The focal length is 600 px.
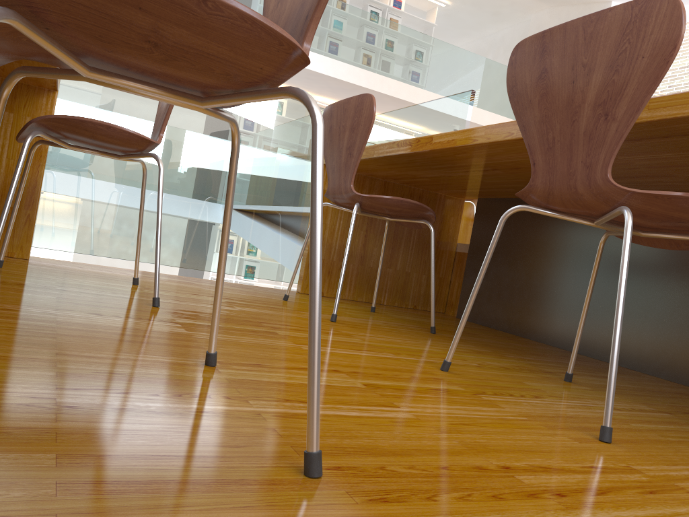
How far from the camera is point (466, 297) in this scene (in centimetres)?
269

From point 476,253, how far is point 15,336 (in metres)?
2.10

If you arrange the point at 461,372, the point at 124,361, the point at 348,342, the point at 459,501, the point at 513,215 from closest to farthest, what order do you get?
the point at 459,501 → the point at 124,361 → the point at 461,372 → the point at 348,342 → the point at 513,215

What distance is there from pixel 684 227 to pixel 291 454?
34.3 inches

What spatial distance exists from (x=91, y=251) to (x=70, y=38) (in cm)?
174

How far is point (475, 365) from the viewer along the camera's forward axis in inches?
55.1

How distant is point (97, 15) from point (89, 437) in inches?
14.7

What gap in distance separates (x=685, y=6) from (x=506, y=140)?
24.5ft

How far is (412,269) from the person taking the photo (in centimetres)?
277

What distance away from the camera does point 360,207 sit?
193 centimetres

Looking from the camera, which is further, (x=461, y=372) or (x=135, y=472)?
(x=461, y=372)

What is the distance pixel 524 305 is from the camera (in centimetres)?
236

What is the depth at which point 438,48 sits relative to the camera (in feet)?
27.1

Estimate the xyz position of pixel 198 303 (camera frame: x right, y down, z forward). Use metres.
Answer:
(-0.40, 0.12, 1.63)

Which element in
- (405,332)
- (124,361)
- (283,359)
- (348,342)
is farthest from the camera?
(405,332)

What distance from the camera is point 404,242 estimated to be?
2739 millimetres

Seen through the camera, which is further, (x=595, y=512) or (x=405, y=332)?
(x=405, y=332)

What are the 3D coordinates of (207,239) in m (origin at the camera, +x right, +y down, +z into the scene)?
(-0.54, -0.07, 2.37)

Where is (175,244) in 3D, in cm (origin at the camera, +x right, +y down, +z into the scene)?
(-65, -6, 231)

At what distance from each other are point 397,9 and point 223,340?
8.93m

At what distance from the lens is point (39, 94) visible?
1.91 metres

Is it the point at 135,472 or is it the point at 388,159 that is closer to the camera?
the point at 135,472

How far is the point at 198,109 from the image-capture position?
0.69 metres
